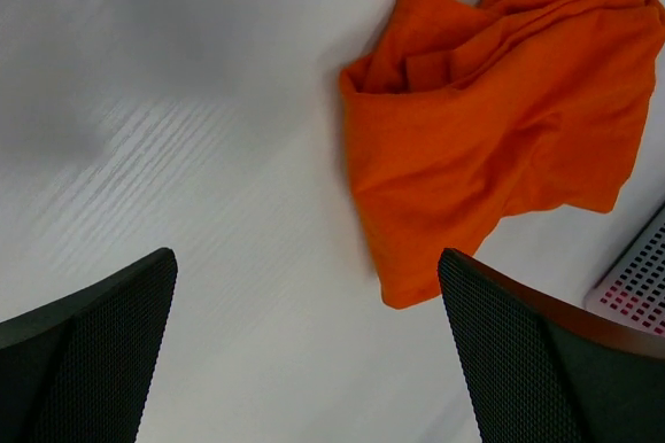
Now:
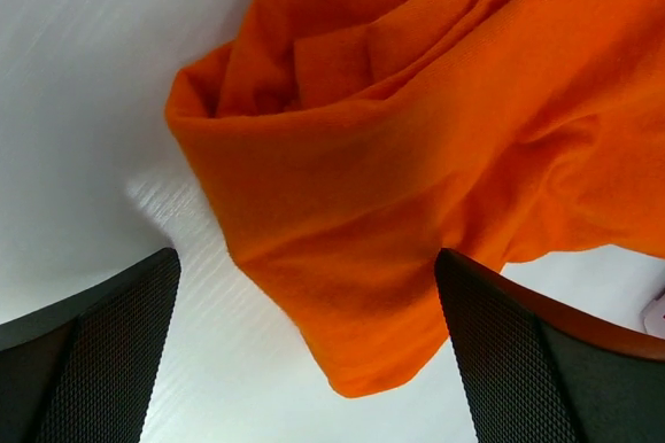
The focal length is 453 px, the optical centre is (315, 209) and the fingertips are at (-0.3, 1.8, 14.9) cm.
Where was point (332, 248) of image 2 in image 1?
[413, 184]
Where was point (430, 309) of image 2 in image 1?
[462, 233]
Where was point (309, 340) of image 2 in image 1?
[383, 253]
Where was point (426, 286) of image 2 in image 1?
[462, 216]
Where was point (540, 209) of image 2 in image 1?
[526, 176]
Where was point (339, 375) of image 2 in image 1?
[396, 286]
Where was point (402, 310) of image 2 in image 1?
[447, 231]
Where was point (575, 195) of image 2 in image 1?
[547, 167]
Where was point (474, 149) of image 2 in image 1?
[496, 127]
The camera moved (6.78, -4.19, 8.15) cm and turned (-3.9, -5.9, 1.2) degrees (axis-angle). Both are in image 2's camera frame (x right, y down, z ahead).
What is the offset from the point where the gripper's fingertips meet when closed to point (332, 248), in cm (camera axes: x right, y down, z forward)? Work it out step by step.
Match in image 1: (413, 184)
Lens distortion: small
Without the rotation = (413, 184) rotated by (3.9, 5.9, -1.2) degrees = (463, 149)
Shift in x = 463 - 332 = 131 px
Pixels from centre = 463 - 315 = 148 px
Depth = (focal length * move right - pixels from centre * move ahead) / shift = (453 * 6.78 - 148 * 8.15) / 131 = (3071.34 - 1206.2) / 131 = 1865.14 / 131 = 14.2 cm
Right of the camera = (x - centre x) * depth / focal length = (332 - 315) * 14.2 / 453 = 0.5 cm
Down from the camera = (y - centre y) * depth / focal length = (248 - 209) * 14.2 / 453 = 1.2 cm
From the fingertips = (right, down, depth) - fingertips = (0.5, 1.2, 14.2) - (-0.3, 1.8, 14.9) = (0.8, -0.6, -0.7) cm
Would the fingertips close on that exact spot? yes
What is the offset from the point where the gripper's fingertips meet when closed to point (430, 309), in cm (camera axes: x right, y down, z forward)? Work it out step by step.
Match in image 1: (462, 233)
Lens distortion: small
Without the rotation = (462, 233) rotated by (3.9, 5.9, -1.2) degrees = (516, 199)
Shift in y = 199 - 309 = -110 px
Pixels from centre = 199 - 209 = -10 px
Depth = (focal length * move down - pixels from centre * move ahead) / shift = (453 * (-4.19) - (-10) * 8.15) / (-110) = (-1898.07 - (-81.5)) / (-110) = -1816.57 / (-110) = 16.5 cm
Right of the camera = (x - centre x) * depth / focal length = (430 - 315) * 16.5 / 453 = 4.2 cm
Down from the camera = (y - centre y) * depth / focal length = (309 - 209) * 16.5 / 453 = 3.6 cm
From the fingertips = (right, down, depth) - fingertips = (4.2, 3.6, 16.5) - (-0.3, 1.8, 14.9) = (4.5, 1.8, 1.6) cm
Would the fingertips close on that exact spot? no
